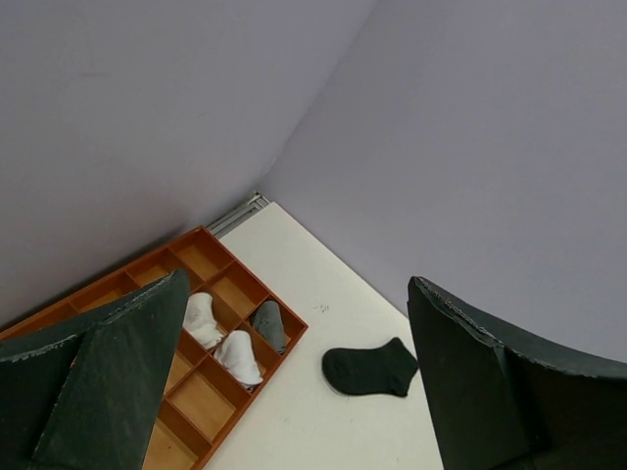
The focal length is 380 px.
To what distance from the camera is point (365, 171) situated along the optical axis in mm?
824

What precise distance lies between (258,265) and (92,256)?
1.094 feet

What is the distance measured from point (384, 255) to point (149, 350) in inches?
31.54

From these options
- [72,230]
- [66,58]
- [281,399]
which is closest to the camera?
[66,58]

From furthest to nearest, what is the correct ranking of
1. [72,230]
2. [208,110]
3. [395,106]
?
1. [395,106]
2. [208,110]
3. [72,230]

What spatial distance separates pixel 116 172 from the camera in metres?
0.393

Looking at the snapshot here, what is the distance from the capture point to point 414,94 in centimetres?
72.2

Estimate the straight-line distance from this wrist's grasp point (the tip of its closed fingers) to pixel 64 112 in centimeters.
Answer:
24.7

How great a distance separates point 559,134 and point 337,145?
1.347 feet

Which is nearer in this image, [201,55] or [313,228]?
[201,55]

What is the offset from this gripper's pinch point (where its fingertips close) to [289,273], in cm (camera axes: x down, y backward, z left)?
(5.8, -65.2, 4.1)

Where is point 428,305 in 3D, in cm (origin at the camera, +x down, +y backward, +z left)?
(2.3, -12.6, -3.8)

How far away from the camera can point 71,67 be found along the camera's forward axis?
25.8 cm

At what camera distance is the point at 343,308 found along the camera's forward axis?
82.1 cm

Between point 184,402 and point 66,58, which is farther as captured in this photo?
point 184,402

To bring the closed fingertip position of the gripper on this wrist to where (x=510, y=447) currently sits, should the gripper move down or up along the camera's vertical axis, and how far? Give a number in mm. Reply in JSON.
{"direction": "down", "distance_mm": 24}

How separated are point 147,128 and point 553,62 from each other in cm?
62.8

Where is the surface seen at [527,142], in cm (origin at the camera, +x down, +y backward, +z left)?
(-16.9, -67.5, -38.3)

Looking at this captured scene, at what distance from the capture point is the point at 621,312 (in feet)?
2.385

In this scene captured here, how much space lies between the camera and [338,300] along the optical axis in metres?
0.832

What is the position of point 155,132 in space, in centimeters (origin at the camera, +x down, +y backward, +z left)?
(-11.0, -40.1, 16.5)

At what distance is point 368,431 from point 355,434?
0.032 metres

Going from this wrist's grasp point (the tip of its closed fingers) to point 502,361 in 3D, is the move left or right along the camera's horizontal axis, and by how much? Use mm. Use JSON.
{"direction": "right", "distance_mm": 45}

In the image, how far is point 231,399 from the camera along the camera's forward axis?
0.531 metres

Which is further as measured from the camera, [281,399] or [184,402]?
[281,399]

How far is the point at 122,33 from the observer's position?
0.898 feet

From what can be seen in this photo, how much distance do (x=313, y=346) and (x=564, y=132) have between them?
1.887 feet
